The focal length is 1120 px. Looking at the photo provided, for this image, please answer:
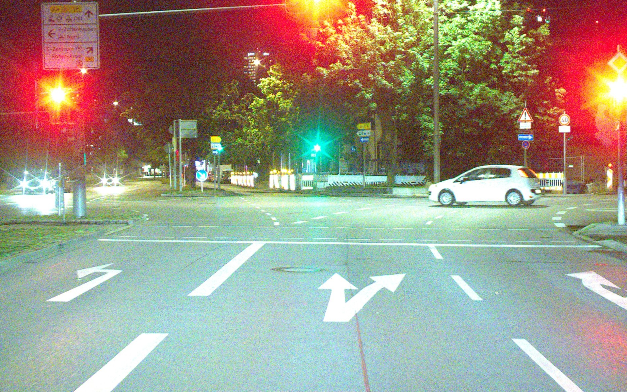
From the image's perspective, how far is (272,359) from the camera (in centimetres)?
910

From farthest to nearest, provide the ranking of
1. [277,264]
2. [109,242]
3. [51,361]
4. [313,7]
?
[313,7] → [109,242] → [277,264] → [51,361]

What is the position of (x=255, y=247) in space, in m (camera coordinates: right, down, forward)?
(-1.08, 1.06, 21.67)

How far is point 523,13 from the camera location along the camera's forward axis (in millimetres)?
62029

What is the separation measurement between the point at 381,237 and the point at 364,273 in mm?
8284

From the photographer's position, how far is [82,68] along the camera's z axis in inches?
1167

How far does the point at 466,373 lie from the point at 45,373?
126 inches

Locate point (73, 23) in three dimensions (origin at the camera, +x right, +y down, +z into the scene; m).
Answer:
(-6.29, -4.42, 29.58)

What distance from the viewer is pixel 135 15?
29.5m

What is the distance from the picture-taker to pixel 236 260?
18645 millimetres

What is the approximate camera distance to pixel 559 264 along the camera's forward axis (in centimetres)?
1812

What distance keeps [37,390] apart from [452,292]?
7.28 metres

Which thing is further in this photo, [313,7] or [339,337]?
[313,7]

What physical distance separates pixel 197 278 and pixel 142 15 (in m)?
15.4

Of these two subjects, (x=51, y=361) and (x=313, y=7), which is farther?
(x=313, y=7)

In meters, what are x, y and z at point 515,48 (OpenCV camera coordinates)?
(11.33, -7.90, 62.17)

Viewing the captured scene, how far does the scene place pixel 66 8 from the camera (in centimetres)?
2957

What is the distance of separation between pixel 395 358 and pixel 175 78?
67864 mm

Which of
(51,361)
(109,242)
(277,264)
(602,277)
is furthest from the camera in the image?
(109,242)

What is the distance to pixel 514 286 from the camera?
14.9 m

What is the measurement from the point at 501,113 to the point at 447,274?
45.9 m

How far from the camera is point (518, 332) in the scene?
35.2 ft

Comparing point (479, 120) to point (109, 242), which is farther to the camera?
point (479, 120)
